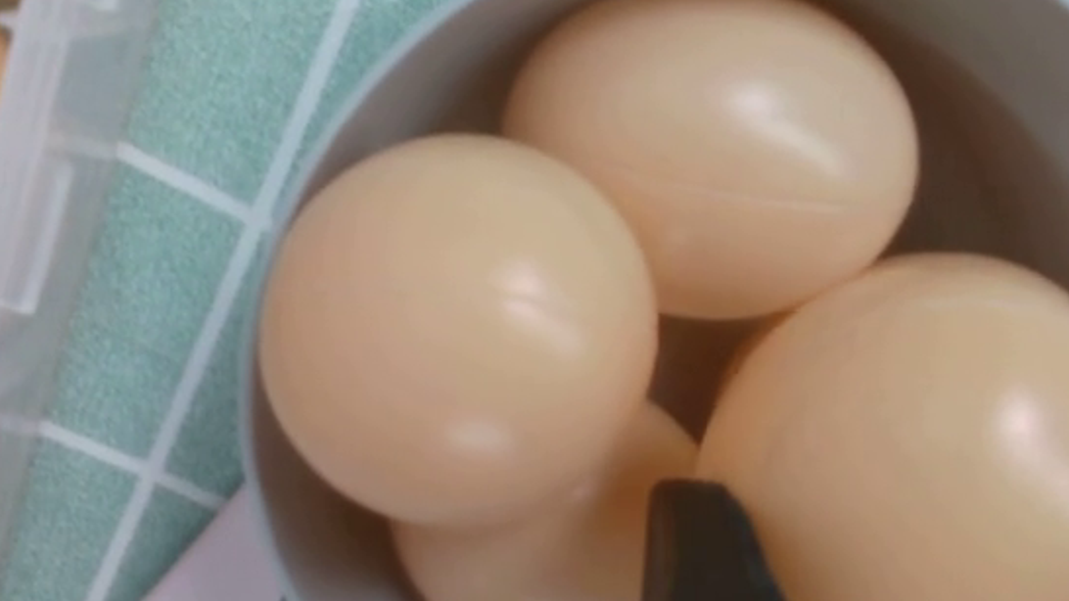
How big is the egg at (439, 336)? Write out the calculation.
Real span ≈ 4.3 cm
Opposite edges: (274, 412), (637, 245)
Span in pixels = sqrt((637 - 274)^2 + (412 - 245)^2) = 400 px
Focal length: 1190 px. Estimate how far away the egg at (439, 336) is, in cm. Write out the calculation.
Distance from the camera = focal length * real span / span in pixels = 1190 * 4.3 / 400 = 12.8 cm
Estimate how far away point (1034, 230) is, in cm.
16.7
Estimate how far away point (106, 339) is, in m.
0.194
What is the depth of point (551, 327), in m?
0.118
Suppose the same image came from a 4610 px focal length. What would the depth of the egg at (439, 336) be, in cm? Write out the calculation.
Distance from the camera = focal length * real span / span in pixels = 4610 * 4.3 / 400 = 49.6 cm
